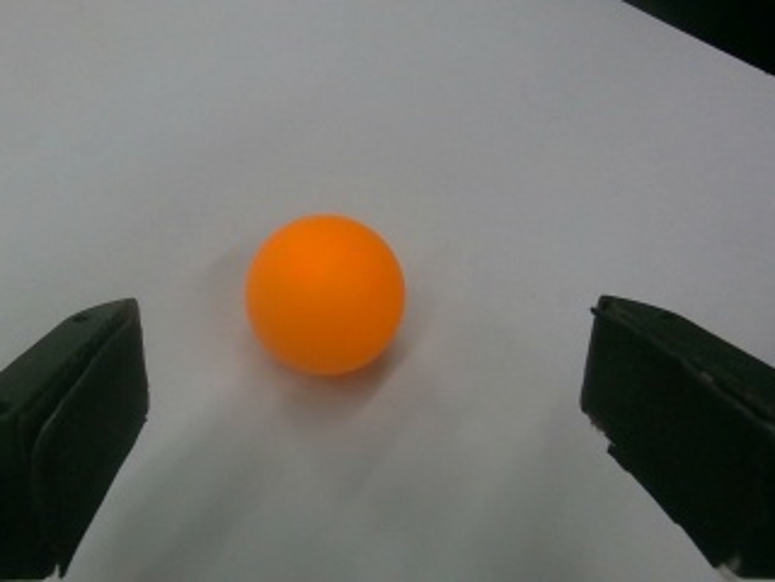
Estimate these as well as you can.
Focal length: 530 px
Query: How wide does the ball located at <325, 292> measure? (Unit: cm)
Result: About 3.8 centimeters.
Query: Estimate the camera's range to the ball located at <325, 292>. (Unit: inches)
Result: I'd estimate 4.6 inches.
